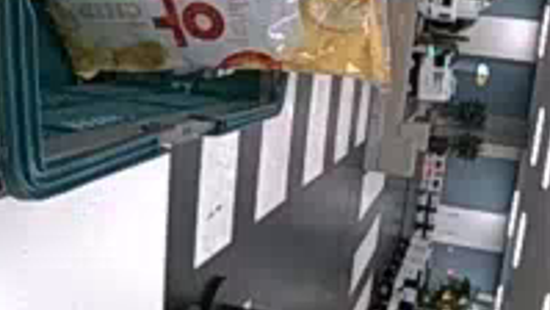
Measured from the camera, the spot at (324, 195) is 16 feet away.
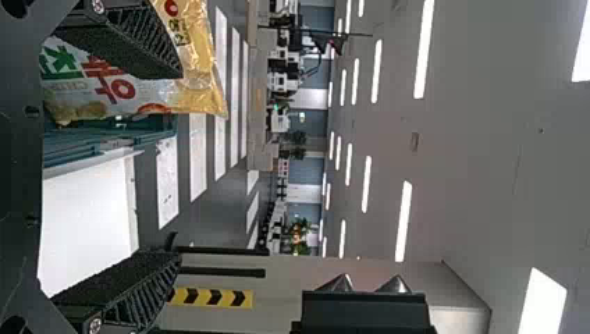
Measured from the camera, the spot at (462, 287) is 9 feet away.
